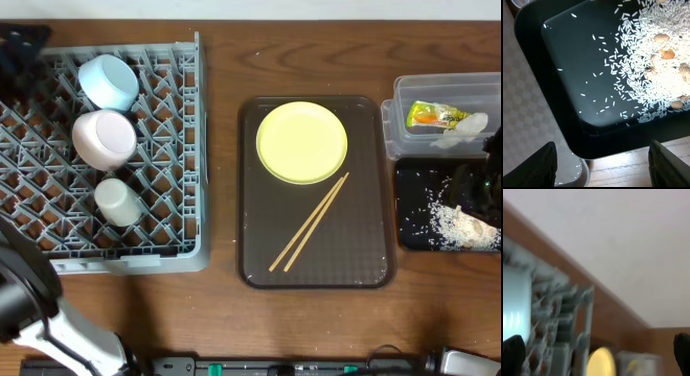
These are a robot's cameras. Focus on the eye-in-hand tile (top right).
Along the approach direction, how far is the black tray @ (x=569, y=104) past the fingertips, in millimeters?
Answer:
Around 133 millimeters to go.
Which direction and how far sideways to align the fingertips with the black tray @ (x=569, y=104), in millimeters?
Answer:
Roughly 42 millimeters to the left for the black tray @ (x=569, y=104).
